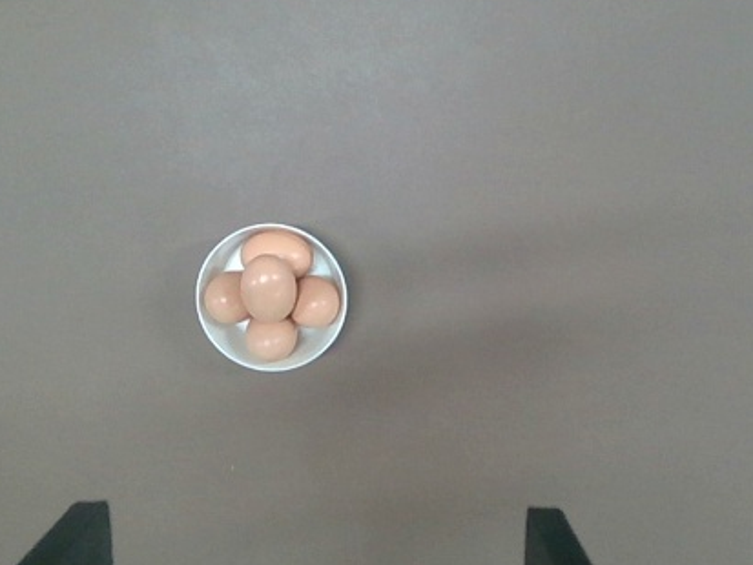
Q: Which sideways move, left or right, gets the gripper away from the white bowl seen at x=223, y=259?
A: right
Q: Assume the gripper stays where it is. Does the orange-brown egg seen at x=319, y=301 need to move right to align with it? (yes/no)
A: Yes.
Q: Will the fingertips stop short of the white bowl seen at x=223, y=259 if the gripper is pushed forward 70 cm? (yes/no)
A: No.
